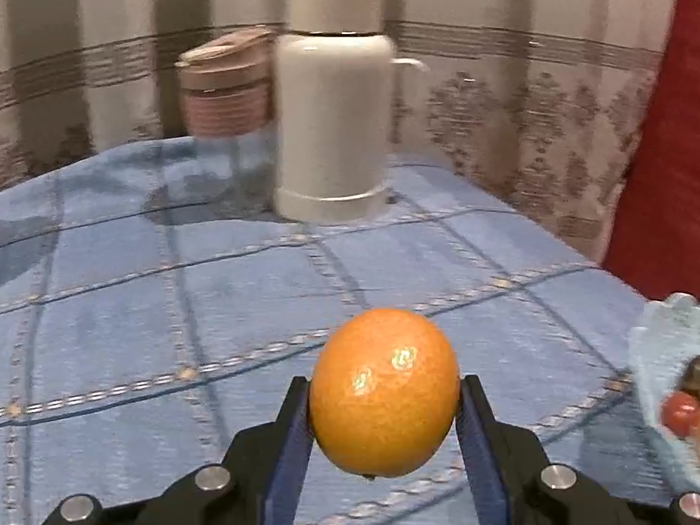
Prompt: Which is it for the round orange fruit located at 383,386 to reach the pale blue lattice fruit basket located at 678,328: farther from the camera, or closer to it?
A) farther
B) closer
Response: A) farther

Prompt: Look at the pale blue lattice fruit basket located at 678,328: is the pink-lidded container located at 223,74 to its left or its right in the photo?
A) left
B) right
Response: A) left

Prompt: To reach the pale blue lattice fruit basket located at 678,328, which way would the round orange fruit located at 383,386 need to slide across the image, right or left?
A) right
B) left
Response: A) right

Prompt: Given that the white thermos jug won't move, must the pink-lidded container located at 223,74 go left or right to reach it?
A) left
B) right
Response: B) right

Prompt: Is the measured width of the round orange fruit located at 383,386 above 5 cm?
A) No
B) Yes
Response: A) No

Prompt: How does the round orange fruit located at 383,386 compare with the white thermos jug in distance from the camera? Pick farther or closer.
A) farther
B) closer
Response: B) closer

